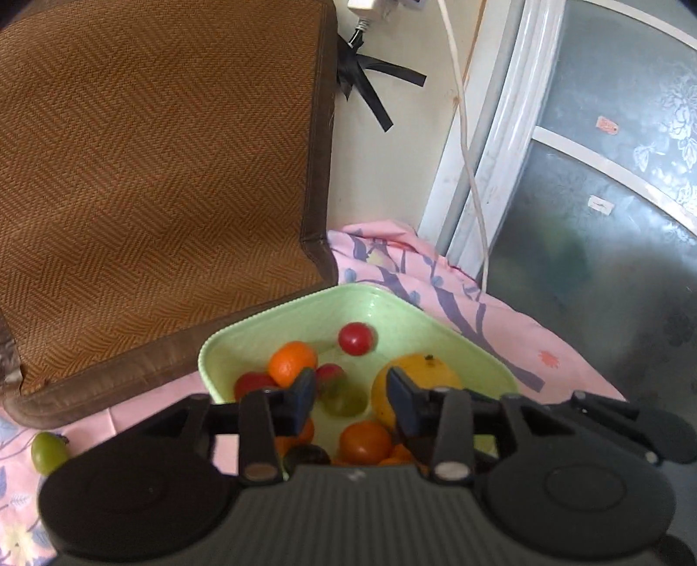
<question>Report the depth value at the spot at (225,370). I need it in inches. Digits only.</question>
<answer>7.8</answer>
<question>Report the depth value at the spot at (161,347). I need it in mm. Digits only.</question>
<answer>229</answer>
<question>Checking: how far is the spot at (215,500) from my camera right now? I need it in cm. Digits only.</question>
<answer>4.9</answer>
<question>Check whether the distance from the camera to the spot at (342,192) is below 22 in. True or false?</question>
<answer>True</answer>
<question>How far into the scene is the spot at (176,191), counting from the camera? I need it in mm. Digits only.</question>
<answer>225</answer>
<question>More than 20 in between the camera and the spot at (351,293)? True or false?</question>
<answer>False</answer>
